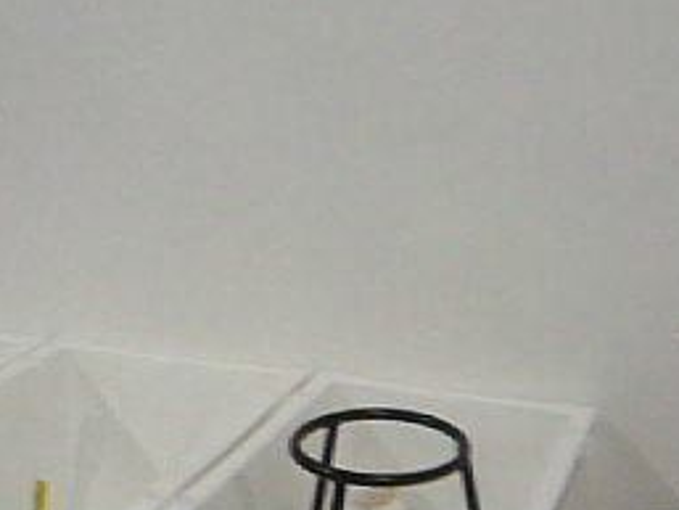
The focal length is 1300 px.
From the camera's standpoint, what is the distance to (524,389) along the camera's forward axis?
692 millimetres

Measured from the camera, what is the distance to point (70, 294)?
768 mm

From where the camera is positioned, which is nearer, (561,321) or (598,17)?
(598,17)

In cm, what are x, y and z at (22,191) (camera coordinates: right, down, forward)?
(-17.9, -3.6, 76.1)

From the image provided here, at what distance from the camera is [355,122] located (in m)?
0.686

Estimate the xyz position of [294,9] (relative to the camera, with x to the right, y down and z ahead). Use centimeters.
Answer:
(-2.3, -12.7, 68.2)

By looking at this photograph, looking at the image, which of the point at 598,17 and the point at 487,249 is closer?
the point at 598,17

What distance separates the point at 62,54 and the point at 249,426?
23.6 centimetres

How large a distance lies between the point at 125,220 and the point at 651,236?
293 millimetres

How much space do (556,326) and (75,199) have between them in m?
0.280

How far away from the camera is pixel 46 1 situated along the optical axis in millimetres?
727

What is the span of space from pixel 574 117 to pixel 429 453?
0.600ft

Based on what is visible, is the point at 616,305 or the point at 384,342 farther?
the point at 384,342

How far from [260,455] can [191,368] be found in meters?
0.130

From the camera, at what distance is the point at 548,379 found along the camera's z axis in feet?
2.251

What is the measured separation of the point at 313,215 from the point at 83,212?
137 millimetres

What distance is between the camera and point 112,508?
2.477 ft

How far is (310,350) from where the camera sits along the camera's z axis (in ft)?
2.386

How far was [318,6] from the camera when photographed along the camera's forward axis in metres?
0.678

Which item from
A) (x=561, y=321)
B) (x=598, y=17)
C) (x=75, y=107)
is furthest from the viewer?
(x=75, y=107)

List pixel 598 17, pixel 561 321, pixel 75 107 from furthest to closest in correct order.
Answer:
pixel 75 107, pixel 561 321, pixel 598 17

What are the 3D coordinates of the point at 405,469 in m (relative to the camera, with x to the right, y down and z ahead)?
(0.031, 0.102, 0.617)

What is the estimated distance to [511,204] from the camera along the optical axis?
669mm
